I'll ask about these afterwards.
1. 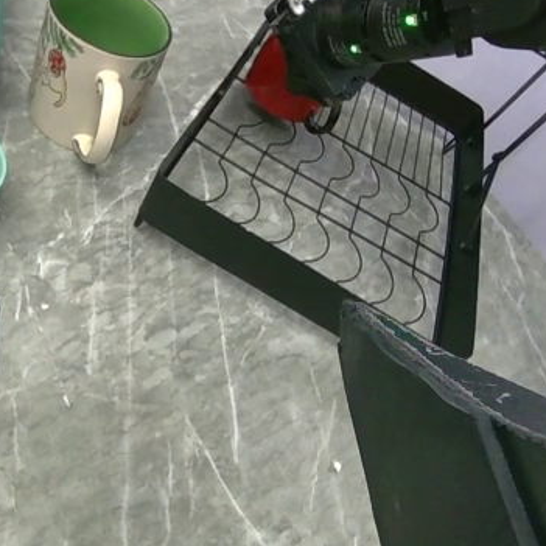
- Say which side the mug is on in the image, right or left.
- Left.
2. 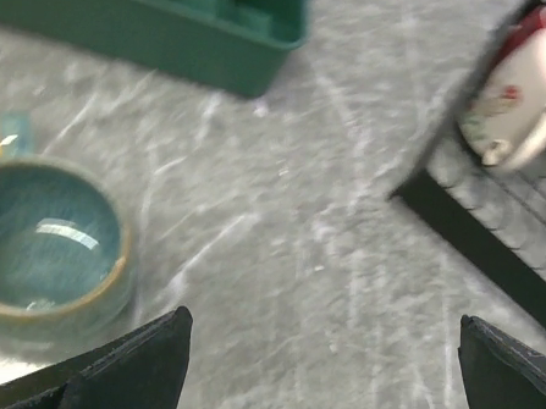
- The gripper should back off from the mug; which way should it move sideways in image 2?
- Left.
